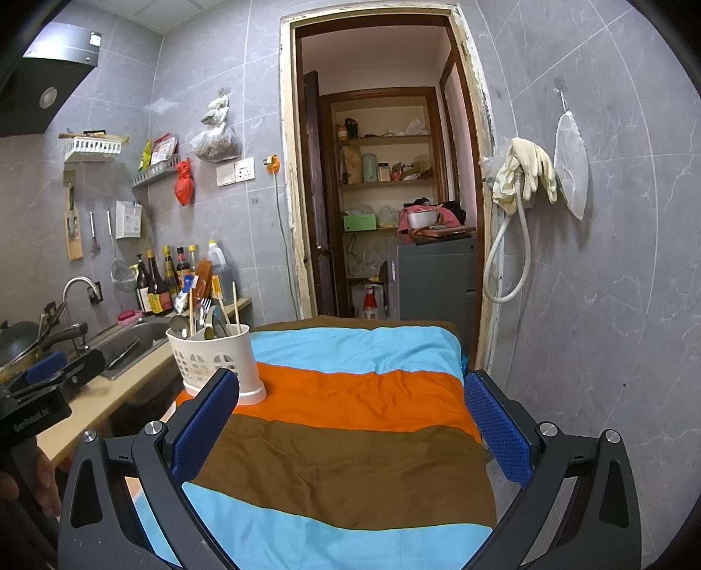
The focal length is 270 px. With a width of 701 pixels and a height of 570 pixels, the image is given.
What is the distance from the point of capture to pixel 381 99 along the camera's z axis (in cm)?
183.7

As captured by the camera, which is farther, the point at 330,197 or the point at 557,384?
the point at 330,197

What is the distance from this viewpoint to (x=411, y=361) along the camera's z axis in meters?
0.518

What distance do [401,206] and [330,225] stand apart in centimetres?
66.5

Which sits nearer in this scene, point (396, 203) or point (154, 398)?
point (154, 398)

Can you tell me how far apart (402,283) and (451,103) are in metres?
1.432

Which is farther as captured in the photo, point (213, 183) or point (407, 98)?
point (407, 98)

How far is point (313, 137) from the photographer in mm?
1511

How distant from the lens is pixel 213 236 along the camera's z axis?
1.007 m

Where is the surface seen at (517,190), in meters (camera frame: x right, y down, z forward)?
(0.508, -0.305, 0.648)

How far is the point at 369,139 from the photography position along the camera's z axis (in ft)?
6.479

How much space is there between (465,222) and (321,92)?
1626mm

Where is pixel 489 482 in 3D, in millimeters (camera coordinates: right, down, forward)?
(178, 239, 241)

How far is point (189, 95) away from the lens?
2.706 ft

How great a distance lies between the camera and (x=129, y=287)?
2.885ft

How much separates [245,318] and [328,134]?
1621 millimetres

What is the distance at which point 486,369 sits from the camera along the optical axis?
3.325 ft
